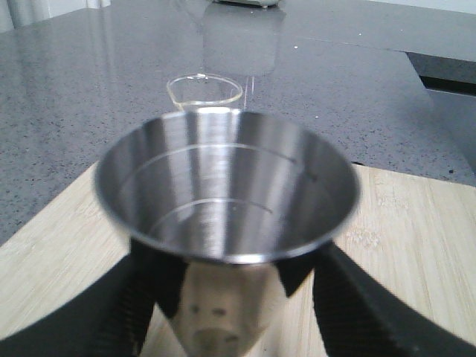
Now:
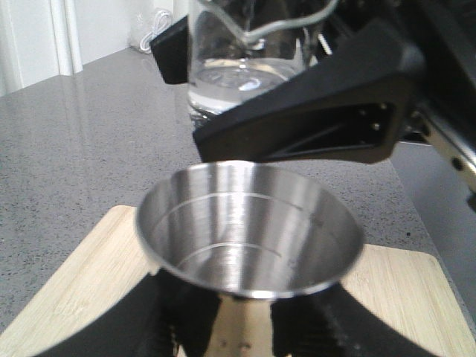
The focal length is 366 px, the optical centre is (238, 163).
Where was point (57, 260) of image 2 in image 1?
[81, 171]
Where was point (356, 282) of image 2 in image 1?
[394, 208]
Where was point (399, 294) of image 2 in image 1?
[441, 221]
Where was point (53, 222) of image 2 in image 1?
[77, 137]
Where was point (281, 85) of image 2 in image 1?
out of view
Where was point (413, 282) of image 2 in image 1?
[457, 212]
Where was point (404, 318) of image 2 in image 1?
[446, 244]
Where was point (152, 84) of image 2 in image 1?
[181, 20]
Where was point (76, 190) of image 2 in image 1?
[101, 111]
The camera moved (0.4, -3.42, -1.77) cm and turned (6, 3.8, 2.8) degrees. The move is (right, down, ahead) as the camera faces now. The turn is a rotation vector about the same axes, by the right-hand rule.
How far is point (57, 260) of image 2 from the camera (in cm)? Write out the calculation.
Match in image 1: (81, 171)
Lens distortion: small
With the camera's turn undone = (81, 171) rotated by (-6, -3.8, -2.8) degrees = (51, 219)
Shift in y = 219 - 260 = -41 px
Pixels from centre = 219 - 163 = 56 px
Depth = (focal length * move down - pixels from centre * move ahead) / shift = (366 * (-3.42) - 56 * (-1.77)) / (-41) = (-1251.72 - (-99.12)) / (-41) = -1152.6 / (-41) = 28.1 cm
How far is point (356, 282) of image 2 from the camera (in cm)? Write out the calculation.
Match in image 1: (394, 208)
Lens distortion: small
With the camera's turn undone = (394, 208) rotated by (-6, -3.8, -2.8) degrees = (371, 239)
Shift in y = 239 - 282 = -43 px
Pixels from centre = 239 - 163 = 76 px
Depth = (focal length * move down - pixels from centre * move ahead) / shift = (366 * (-3.42) - 76 * (-1.77)) / (-43) = (-1251.72 - (-134.52)) / (-43) = -1117.2 / (-43) = 26.0 cm
